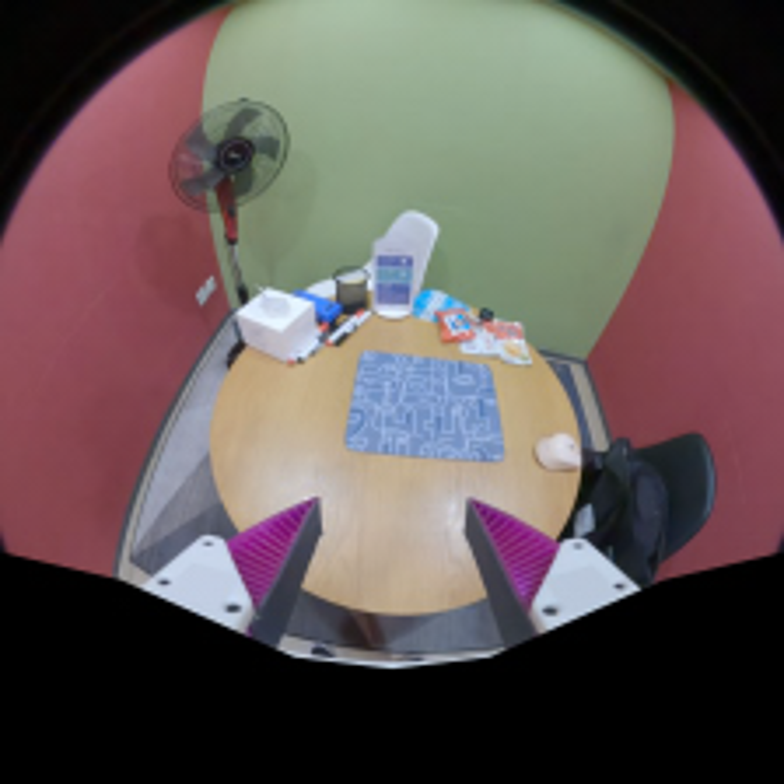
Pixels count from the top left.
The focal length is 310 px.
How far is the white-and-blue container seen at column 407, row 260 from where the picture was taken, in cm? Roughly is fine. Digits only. 67
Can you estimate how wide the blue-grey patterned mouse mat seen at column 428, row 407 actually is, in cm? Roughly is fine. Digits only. 30
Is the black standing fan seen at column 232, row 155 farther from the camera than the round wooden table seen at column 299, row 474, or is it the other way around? black standing fan
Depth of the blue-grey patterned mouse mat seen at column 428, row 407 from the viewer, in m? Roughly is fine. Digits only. 0.60
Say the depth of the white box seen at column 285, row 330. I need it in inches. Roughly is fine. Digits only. 23
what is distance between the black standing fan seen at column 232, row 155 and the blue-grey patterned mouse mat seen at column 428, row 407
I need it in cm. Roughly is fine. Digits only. 97
